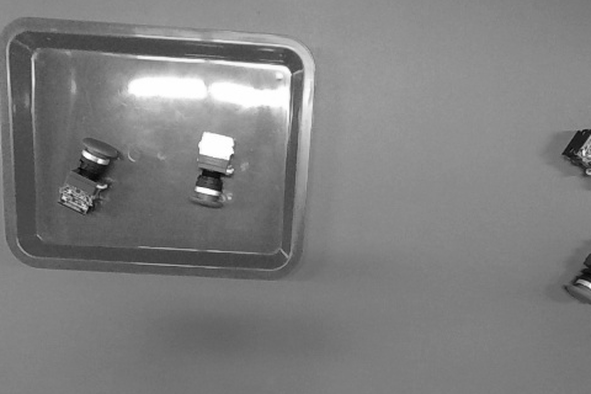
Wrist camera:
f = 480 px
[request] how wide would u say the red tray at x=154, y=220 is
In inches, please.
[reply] about 13.1in
